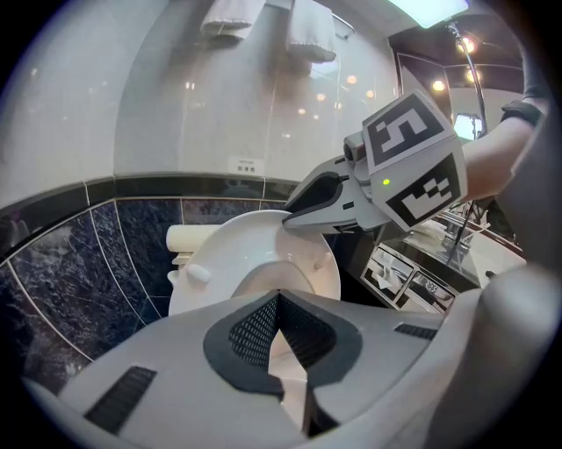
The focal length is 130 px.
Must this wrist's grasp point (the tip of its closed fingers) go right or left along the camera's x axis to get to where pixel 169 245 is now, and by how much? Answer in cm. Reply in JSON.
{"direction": "left", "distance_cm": 28.2}

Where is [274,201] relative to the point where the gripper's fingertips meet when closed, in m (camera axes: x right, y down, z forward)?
(-0.020, -0.122, 0.306)

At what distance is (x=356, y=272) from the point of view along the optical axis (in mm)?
464

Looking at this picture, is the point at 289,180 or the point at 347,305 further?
the point at 289,180

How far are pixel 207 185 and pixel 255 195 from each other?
0.140 metres

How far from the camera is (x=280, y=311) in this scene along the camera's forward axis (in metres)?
0.098

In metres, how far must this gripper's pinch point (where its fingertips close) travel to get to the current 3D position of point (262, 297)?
0.026

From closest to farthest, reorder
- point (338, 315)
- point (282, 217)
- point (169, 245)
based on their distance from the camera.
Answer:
1. point (338, 315)
2. point (282, 217)
3. point (169, 245)

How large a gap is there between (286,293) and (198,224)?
364mm

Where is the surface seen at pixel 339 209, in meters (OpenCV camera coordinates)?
(0.061, -0.014, 0.126)

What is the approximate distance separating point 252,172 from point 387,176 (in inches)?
13.68

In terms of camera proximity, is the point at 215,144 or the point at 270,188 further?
the point at 270,188

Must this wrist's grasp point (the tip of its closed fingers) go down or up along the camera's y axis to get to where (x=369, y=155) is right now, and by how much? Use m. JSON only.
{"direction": "up", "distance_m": 0.104}

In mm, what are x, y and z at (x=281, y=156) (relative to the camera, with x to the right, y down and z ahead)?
(9, -198, 371)

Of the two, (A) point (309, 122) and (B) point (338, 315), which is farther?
(A) point (309, 122)

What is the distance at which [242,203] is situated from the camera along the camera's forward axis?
0.384m

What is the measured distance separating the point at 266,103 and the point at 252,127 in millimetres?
86

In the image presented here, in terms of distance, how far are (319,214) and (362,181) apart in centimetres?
5.7

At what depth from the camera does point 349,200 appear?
0.118m

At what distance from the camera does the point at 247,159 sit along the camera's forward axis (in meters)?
0.343

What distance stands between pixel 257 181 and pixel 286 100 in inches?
10.39

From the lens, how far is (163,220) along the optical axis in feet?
1.049

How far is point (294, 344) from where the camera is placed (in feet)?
0.268

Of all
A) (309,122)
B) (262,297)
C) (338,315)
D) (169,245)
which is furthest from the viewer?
(309,122)

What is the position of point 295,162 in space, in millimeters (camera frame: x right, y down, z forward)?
(53, -189, 393)

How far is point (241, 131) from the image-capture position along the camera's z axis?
0.310 m

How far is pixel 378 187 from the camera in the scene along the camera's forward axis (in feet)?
0.238
